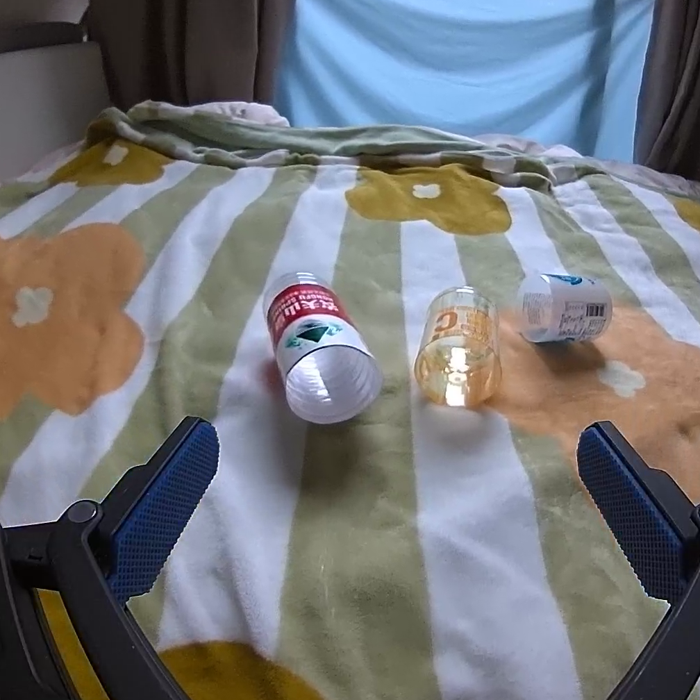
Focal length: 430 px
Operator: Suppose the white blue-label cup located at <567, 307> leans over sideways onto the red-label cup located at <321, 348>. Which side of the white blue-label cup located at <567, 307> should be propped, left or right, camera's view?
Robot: left
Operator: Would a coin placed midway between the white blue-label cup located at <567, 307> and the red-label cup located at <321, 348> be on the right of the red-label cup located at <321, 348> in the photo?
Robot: yes
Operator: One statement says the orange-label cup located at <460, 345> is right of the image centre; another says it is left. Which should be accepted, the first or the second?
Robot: the first
